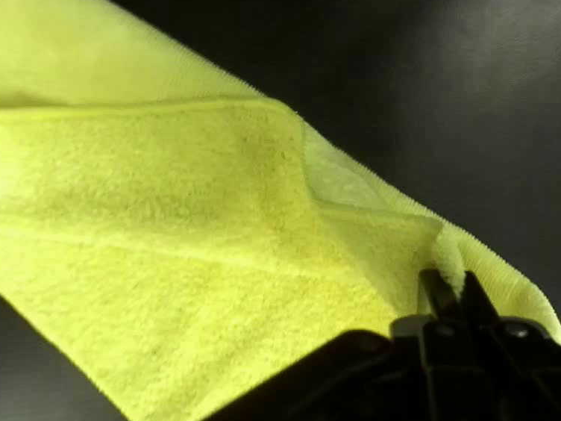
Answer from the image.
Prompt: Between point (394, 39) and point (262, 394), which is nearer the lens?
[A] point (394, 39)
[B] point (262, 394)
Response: [B] point (262, 394)

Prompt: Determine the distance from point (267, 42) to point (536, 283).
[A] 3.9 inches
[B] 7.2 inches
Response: [B] 7.2 inches

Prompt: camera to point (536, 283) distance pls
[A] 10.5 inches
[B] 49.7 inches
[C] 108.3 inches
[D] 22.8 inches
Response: [A] 10.5 inches

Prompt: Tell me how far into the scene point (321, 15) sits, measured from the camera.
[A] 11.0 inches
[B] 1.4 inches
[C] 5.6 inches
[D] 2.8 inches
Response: [A] 11.0 inches

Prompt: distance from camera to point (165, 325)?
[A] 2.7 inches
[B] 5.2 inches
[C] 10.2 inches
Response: [C] 10.2 inches

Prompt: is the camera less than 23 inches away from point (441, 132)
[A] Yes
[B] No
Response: [A] Yes

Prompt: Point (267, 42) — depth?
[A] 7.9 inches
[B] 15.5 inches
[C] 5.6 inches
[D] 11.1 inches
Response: [D] 11.1 inches

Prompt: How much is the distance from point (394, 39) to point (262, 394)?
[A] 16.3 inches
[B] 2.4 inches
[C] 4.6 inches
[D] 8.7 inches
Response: [D] 8.7 inches

